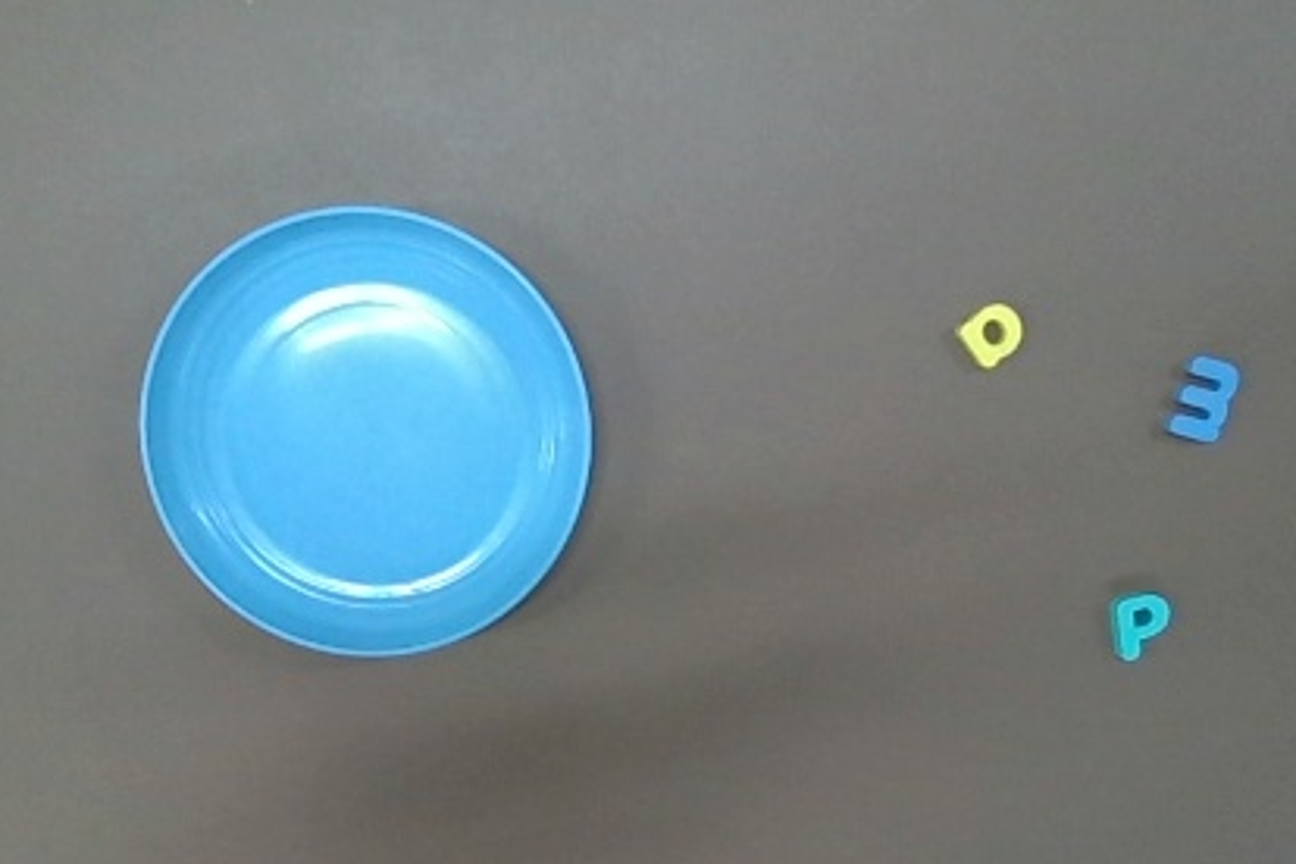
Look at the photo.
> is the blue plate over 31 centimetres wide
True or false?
False.
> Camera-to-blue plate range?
Approximately 54.4 centimetres.
